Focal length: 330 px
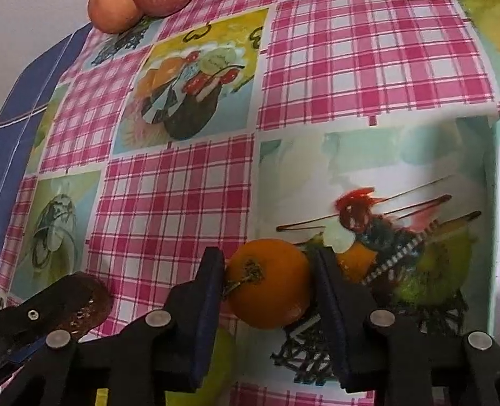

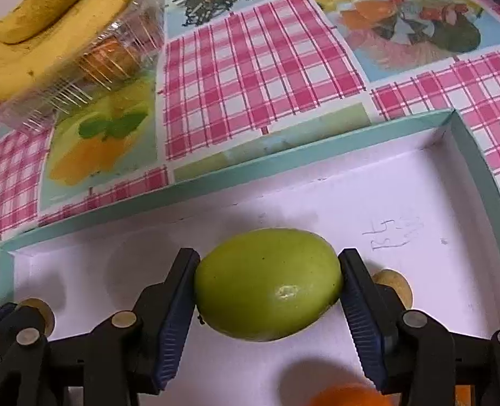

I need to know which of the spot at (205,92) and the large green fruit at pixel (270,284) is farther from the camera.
My answer is the spot at (205,92).
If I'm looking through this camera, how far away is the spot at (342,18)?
193 millimetres from the camera.
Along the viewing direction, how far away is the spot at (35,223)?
216 millimetres.
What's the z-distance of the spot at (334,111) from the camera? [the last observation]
Maybe 167 millimetres.
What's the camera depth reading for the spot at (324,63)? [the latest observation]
179 millimetres.
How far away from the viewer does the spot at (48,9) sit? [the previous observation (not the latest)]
Somewhere near 385 millimetres.
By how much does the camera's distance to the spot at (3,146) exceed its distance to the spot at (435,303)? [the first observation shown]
283 millimetres behind.
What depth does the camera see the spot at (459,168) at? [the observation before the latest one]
Depth: 119 millimetres.
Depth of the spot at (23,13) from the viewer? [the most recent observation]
Its depth is about 193 millimetres.
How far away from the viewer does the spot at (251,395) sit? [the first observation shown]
Roughly 129 millimetres from the viewpoint.
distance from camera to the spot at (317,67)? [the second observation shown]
Roughly 180 millimetres from the viewpoint.
